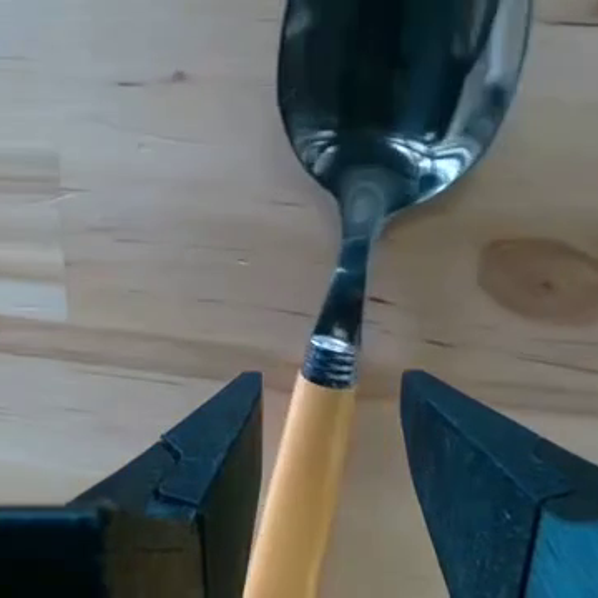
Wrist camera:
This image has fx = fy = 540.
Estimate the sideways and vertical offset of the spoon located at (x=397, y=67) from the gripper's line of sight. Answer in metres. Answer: 0.010 m right, 0.061 m up
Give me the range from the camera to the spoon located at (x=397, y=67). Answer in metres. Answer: 0.097 m
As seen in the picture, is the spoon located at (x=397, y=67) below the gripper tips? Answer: no
